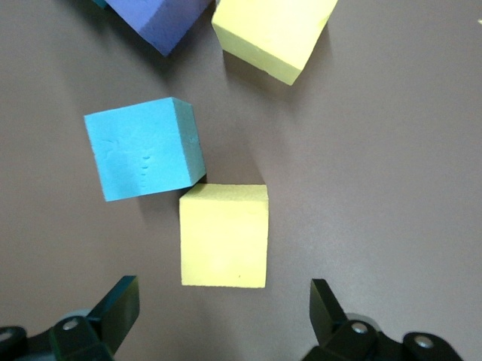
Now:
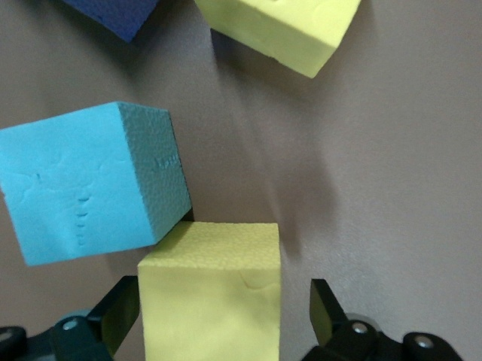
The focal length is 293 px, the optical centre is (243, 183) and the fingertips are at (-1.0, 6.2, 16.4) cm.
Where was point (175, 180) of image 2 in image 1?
[197, 152]
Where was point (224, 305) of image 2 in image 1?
[234, 224]
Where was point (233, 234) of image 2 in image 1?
[236, 189]
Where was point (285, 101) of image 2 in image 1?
[272, 100]
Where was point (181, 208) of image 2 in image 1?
[201, 170]
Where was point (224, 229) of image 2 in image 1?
[229, 187]
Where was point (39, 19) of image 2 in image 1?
[102, 39]
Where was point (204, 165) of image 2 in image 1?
[215, 143]
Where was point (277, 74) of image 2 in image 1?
[267, 81]
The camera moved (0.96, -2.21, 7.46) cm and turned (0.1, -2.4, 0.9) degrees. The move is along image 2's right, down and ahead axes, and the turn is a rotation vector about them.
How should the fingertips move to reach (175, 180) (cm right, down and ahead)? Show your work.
In image 1: (197, 152)
Lens distortion: small
Without the rotation = (197, 152) rotated by (-0.1, 2.4, -0.9) degrees = (209, 153)
Parallax in x = 209 − 175 = 34 px
Pixels from centre = 209 − 243 = -34 px
Depth = (focal length × move right − pixels from centre × move ahead) ÷ parallax = (293 × 0.96 − (-34) × 7.46) ÷ 34 = (281.28 − (-253.64)) ÷ 34 = 534.92 ÷ 34 = 15.7 cm
Right of the camera = (x − centre x) × depth ÷ focal length = (175 − 243) × 15.7 ÷ 293 = -3.6 cm
Down from the camera = (y − centre y) × depth ÷ focal length = (180 − 183) × 15.7 ÷ 293 = -0.2 cm
From the fingertips = (right, down, depth) − fingertips = (-3.6, -0.2, 15.7) − (-1.0, 6.2, 16.4) = (-2.6, -6.4, -0.7) cm
Would the fingertips close on that exact spot? no
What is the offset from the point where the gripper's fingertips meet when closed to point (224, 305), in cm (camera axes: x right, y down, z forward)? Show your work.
In image 1: (234, 224)
Lens distortion: small
Without the rotation = (234, 224) rotated by (-0.1, 2.4, -0.9) degrees = (247, 225)
Parallax in y = 225 − 305 = -80 px
Pixels from centre = 225 − 183 = 42 px
Depth = (focal length × move down − pixels from centre × move ahead) ÷ parallax = (293 × (-2.21) − 42 × 7.46) ÷ (-80) = (-647.53 − 313.32) ÷ (-80) = -960.85 ÷ (-80) = 12.0 cm
Right of the camera = (x − centre x) × depth ÷ focal length = (224 − 243) × 12.0 ÷ 293 = -0.8 cm
Down from the camera = (y − centre y) × depth ÷ focal length = (305 − 183) × 12.0 ÷ 293 = 5.0 cm
From the fingertips = (right, down, depth) − fingertips = (-0.8, 5.0, 12.0) − (-1.0, 6.2, 16.4) = (0.2, -1.2, -4.4) cm
Would the fingertips close on that exact spot? maybe
